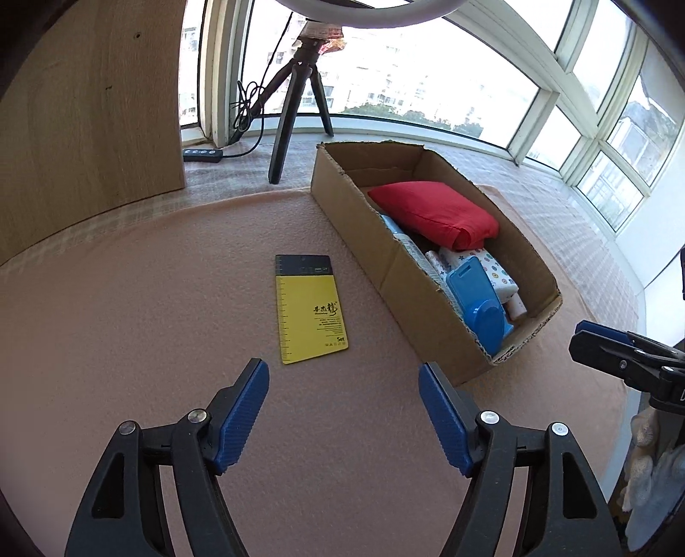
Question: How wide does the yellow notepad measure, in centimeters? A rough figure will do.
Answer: 5

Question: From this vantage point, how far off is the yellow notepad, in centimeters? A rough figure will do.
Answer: 22

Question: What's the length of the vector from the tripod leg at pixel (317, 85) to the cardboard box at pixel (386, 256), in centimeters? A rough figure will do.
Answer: 32

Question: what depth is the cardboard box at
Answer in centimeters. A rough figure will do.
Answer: 21

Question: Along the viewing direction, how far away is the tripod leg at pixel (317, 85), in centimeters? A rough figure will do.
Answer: 32

